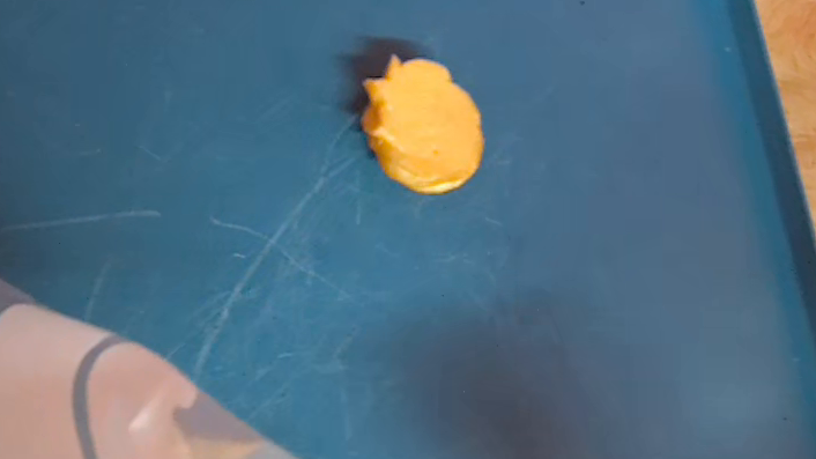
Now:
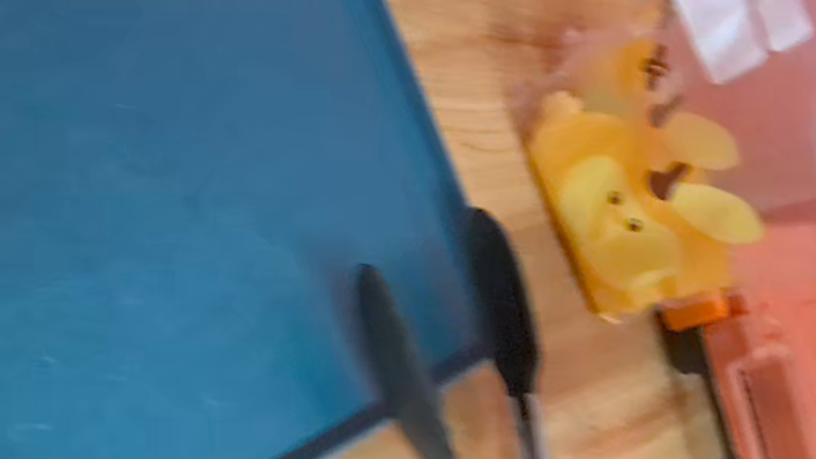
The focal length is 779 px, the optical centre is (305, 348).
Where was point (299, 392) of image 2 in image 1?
out of view
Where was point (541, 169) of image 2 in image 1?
out of view
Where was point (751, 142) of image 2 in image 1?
out of view
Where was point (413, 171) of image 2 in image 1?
[781, 307]
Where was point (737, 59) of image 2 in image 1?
out of view
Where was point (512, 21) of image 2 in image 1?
out of view
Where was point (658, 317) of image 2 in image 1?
out of view
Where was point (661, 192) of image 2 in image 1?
out of view
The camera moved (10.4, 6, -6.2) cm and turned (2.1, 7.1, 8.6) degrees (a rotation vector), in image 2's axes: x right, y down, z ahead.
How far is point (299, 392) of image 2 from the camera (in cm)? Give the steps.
Same point in image 1: out of view, so can't triangulate
Depth by eye ≈ 35.5 cm
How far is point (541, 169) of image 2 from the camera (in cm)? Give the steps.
Same point in image 1: out of view, so can't triangulate
Depth by eye ≈ 49.9 cm
